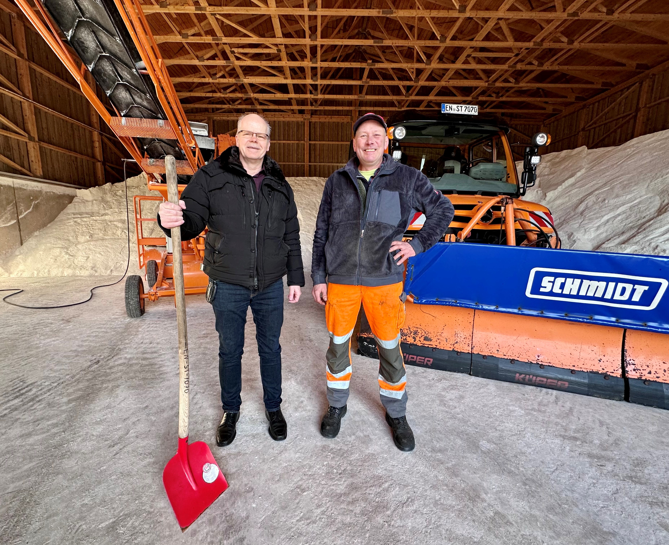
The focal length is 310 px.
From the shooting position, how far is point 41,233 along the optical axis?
25.3 feet

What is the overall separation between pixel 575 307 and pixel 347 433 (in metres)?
1.85

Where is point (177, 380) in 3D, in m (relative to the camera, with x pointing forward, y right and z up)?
(2.57, -1.31, -0.90)

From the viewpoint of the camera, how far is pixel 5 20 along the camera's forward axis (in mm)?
7801

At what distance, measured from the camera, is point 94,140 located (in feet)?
37.7

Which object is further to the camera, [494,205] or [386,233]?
[494,205]

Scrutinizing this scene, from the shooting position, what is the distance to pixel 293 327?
3.85 meters

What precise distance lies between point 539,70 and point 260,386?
1201 cm

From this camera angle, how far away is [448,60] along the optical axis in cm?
1086

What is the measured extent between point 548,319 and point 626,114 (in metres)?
12.5

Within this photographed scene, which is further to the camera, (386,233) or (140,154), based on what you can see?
(140,154)

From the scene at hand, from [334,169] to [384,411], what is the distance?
588 inches

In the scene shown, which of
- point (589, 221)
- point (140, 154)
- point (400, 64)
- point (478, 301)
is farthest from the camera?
point (400, 64)

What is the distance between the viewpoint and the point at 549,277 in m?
2.25

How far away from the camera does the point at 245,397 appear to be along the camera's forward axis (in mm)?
2406

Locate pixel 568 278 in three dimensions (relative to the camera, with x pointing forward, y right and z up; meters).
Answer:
(2.20, 1.67, -0.04)

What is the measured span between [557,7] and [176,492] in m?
9.91

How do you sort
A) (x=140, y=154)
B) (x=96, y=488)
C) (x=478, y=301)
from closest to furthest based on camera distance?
(x=96, y=488)
(x=478, y=301)
(x=140, y=154)

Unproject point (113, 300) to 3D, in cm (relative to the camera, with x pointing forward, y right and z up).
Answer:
(478, -345, -44)

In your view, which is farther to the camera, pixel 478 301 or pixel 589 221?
pixel 589 221

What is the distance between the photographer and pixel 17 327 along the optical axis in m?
3.63

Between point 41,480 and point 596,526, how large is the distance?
2750mm

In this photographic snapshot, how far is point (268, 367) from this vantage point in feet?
6.59
